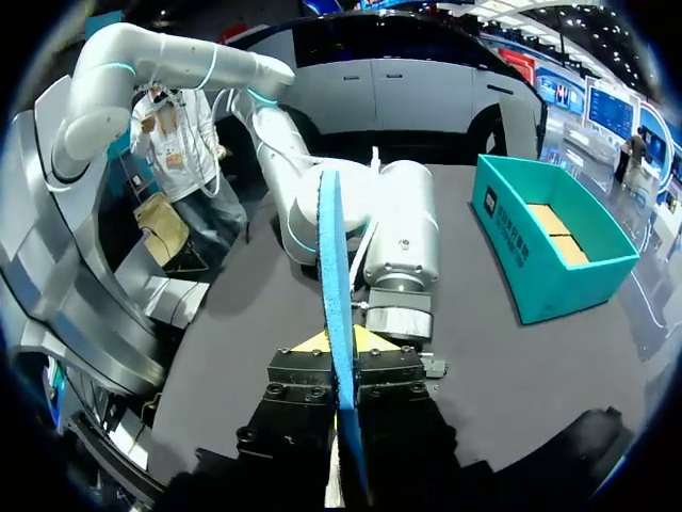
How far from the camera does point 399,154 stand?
7.620 ft

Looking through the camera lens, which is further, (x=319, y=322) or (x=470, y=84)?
(x=470, y=84)

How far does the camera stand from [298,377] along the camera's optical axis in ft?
0.245

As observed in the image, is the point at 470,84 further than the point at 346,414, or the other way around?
the point at 470,84

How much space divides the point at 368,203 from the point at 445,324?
22.0cm

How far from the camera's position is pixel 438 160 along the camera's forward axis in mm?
2287

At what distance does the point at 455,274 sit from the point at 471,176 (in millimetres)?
453

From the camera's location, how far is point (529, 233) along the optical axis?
0.269 m

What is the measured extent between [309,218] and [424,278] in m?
0.159

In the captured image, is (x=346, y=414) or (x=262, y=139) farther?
(x=262, y=139)

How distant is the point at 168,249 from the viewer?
141.7 cm

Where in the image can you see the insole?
[333, 256]

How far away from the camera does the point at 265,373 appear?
0.948 feet

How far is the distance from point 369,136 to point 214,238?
185.8cm

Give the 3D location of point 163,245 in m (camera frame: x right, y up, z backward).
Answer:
(-1.441, 0.003, -1.360)

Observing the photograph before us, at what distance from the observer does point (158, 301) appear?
691mm

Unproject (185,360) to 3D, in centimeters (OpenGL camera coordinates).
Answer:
(-29.8, -21.2, -30.3)

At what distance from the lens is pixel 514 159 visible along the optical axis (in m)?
0.419
